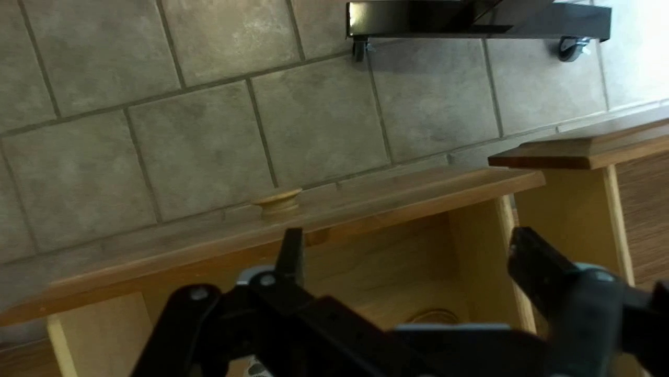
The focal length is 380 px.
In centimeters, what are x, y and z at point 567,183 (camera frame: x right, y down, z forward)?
(19.3, -0.6, 32.3)

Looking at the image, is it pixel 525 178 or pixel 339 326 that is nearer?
pixel 339 326

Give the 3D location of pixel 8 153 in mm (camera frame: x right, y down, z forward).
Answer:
(-788, -90, 918)

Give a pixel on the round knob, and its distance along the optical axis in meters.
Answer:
(279, 201), 0.311 meters

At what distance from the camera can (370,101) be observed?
3.167 ft

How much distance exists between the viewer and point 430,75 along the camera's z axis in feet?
3.201

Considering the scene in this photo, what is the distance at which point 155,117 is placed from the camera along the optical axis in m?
0.930

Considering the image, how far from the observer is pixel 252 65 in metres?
0.934

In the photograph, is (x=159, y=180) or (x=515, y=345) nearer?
(x=515, y=345)

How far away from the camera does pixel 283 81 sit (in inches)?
37.14

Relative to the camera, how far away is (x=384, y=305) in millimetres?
387

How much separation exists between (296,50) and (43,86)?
60.2 centimetres

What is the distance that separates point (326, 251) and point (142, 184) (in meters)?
0.741

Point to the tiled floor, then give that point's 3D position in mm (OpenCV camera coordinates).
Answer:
(208, 156), at (-320, -84, 948)

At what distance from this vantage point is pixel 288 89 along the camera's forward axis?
94.6 centimetres

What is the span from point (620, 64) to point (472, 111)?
0.415m

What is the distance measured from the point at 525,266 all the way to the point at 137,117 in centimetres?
98.0

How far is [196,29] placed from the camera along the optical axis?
917 mm

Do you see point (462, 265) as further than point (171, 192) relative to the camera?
No
